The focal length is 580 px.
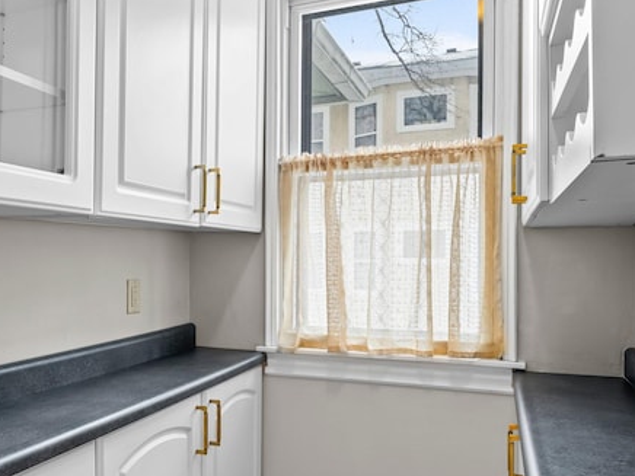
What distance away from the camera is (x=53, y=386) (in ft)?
5.19

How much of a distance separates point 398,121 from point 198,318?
1101mm

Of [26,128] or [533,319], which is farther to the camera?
[533,319]

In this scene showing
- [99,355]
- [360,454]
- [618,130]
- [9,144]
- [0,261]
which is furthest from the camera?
[360,454]

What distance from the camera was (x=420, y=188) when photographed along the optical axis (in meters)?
2.07

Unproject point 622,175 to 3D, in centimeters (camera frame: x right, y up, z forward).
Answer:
(38, 8, 76)

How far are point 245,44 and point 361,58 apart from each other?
0.47 meters

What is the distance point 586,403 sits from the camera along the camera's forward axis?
1.56 m

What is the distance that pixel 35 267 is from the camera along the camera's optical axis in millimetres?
1590

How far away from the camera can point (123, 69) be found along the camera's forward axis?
1456 mm

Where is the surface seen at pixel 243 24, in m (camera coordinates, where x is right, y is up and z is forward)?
(-0.26, 0.76, 2.09)

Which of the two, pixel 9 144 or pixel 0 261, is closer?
pixel 9 144

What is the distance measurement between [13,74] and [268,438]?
1563mm

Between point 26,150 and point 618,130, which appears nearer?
point 618,130

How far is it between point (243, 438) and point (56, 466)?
3.16 feet

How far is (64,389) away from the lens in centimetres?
158

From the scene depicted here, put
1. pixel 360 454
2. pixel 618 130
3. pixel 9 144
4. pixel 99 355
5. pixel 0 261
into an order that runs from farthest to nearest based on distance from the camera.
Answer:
pixel 360 454, pixel 99 355, pixel 0 261, pixel 9 144, pixel 618 130

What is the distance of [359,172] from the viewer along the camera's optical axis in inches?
84.5

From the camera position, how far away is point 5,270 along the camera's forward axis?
58.6 inches

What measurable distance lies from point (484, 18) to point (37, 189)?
164 centimetres

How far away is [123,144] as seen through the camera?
57.0 inches

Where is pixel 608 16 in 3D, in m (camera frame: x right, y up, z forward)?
(0.29, 0.22, 0.60)

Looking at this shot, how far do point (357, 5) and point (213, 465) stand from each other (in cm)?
177
